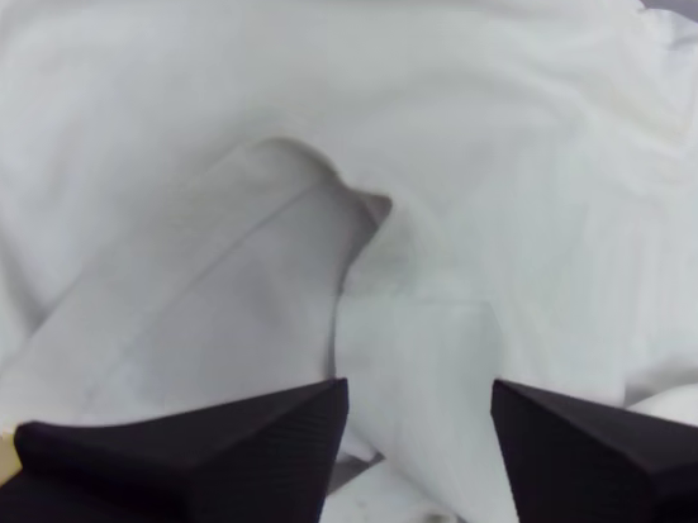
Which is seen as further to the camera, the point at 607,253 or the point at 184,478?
the point at 607,253

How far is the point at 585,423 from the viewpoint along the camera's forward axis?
0.191ft

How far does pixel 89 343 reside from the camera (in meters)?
0.132

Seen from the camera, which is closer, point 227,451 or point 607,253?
point 227,451

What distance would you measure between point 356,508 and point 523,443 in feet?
0.415

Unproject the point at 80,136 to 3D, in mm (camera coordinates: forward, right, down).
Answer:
(127, -95, -43)

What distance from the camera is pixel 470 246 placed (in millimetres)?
202

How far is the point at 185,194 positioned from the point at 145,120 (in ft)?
0.102

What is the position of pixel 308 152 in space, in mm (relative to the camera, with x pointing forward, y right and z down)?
(166, -16, -42)

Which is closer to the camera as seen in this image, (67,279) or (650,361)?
(67,279)

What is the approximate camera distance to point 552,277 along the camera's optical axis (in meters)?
0.230

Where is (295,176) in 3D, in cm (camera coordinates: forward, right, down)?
(16.4, -2.1, -3.2)

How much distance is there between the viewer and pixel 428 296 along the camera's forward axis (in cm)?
19.1

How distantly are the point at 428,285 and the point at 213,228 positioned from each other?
0.096 m

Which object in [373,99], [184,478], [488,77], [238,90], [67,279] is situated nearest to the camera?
[184,478]

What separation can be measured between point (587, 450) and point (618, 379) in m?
0.277

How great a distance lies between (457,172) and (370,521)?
171mm

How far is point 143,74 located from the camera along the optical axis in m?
0.136

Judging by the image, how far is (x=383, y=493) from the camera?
0.182 meters

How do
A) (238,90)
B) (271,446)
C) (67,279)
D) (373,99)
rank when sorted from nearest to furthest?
(271,446)
(67,279)
(238,90)
(373,99)

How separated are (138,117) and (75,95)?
1.06 inches

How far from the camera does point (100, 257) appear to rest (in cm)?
13.3

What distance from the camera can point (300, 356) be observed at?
167mm
